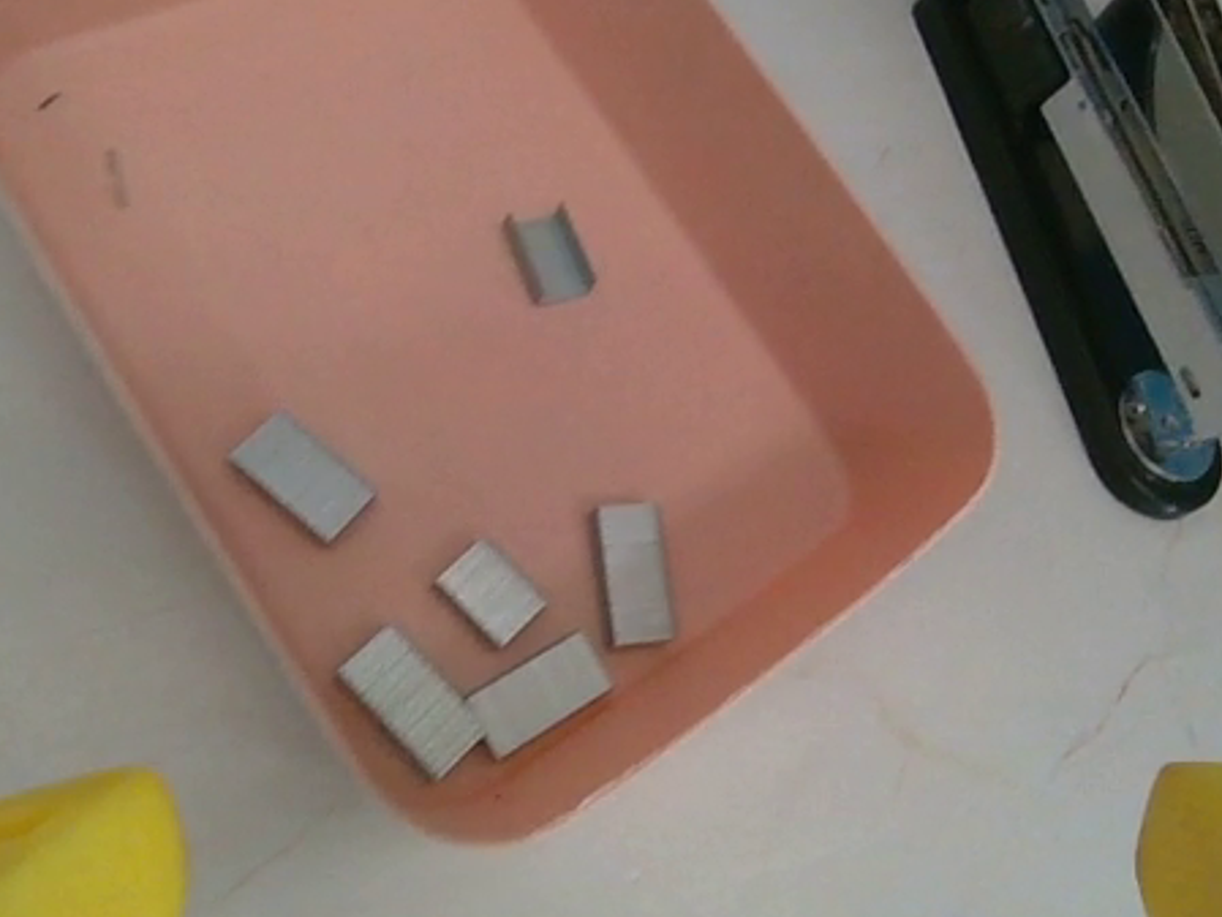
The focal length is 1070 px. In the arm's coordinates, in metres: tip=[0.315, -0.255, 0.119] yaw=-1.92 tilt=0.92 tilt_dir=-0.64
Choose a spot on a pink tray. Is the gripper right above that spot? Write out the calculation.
Pink tray: at (319, 129)
Where the gripper would land: (501, 848)
Error right in the image ≈ -0.038 m
Error up in the image ≈ 0.139 m
Image right, in the arm's axes = (cos(yaw), sin(yaw)) = (cos(-1.92), sin(-1.92)) = (-0.342, -0.940)
Image up, in the arm's axes = (-sin(yaw), cos(yaw)) = (0.940, -0.342)
Move = error right · image right + error up · image up = -0.038 · (-0.342, -0.940) + 0.139 · (0.940, -0.342) = (0.144, -0.012) m
New position = tip + move = (0.315, -0.255) + (0.144, -0.012) = (0.459, -0.267) m
Length of the move = √(0.144² + (-0.012)²) = 0.144 m
Lined up (within 0.02 m)? 0.144 ≥ 0.02, so no
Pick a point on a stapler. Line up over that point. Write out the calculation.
Stapler: at (1187, 292)
Where the gripper would land: (501, 848)
Error right in the image ≈ 0.153 m
Error up in the image ≈ 0.118 m
Image right, in the arm's axes = (cos(yaw), sin(yaw)) = (cos(-1.92), sin(-1.92)) = (-0.342, -0.940)
Image up, in the arm's axes = (-sin(yaw), cos(yaw)) = (0.940, -0.342)
Move = error right · image right + error up · image up = 0.153 · (-0.342, -0.940) + 0.118 · (0.940, -0.342) = (0.059, -0.184) m
New position = tip + move = (0.315, -0.255) + (0.059, -0.184) = (0.374, -0.439) m
Length of the move = √(0.059² + (-0.184)²) = 0.193 m
Already lined up (within 0.02 m)? 0.193 ≥ 0.02, so no
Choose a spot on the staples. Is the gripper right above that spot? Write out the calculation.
Staples: at (493, 591)
Where the gripper would land: (501, 848)
Error right in the image ≈ 0.003 m
Error up in the image ≈ 0.045 m
Image right, in the arm's axes = (cos(yaw), sin(yaw)) = (cos(-1.92), sin(-1.92)) = (-0.342, -0.940)
Image up, in the arm's axes = (-sin(yaw), cos(yaw)) = (0.940, -0.342)
Move = error right · image right + error up · image up = 0.003 · (-0.342, -0.940) + 0.045 · (0.940, -0.342) = (0.041, -0.018) m
New position = tip + move = (0.315, -0.255) + (0.041, -0.018) = (0.356, -0.273) m
Length of the move = √(0.041² + (-0.018)²) = 0.045 m
Lined up (within 0.02 m)? 0.045 ≥ 0.02, so no
